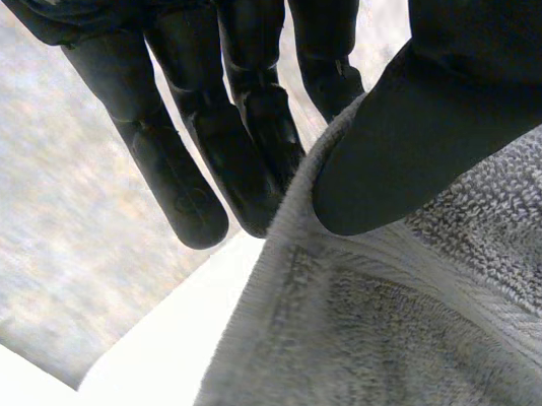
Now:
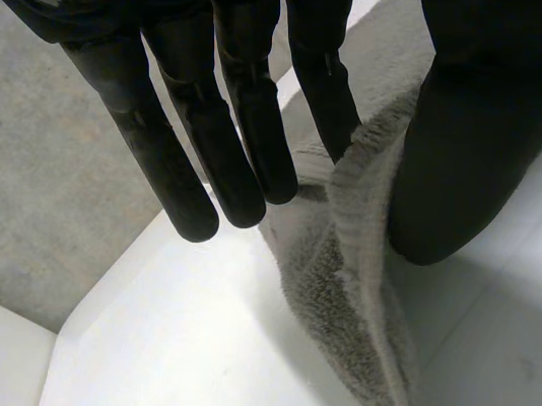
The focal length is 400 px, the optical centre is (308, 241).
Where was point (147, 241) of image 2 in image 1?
[178, 314]
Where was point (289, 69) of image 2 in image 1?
hidden
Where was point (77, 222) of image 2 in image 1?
[111, 287]
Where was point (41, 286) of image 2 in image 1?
[66, 343]
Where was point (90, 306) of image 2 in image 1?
[118, 370]
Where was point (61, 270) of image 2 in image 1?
[88, 329]
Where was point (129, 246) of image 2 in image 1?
[153, 310]
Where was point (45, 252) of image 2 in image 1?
[76, 312]
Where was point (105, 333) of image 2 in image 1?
out of view
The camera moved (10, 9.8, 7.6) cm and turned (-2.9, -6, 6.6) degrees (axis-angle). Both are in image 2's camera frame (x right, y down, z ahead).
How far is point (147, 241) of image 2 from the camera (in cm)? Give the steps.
Same point in image 1: (178, 314)
Lens distortion: small
With the camera's turn undone = (178, 314) rotated by (2.9, 6, -6.6) degrees = (231, 303)
Shift in x = 231 − 147 = 84 px
Pixels from centre = 231 − 308 = -77 px
Depth = (focal length × move right − pixels from centre × move ahead) ÷ shift = (400 × 10 − (-77) × 7.6) ÷ 84 = (4000 − (-585.2)) ÷ 84 = 4585.2 ÷ 84 = 54.6 cm
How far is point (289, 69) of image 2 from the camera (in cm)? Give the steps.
Same point in image 1: hidden, so can't triangulate
Depth ≈ 63.3 cm
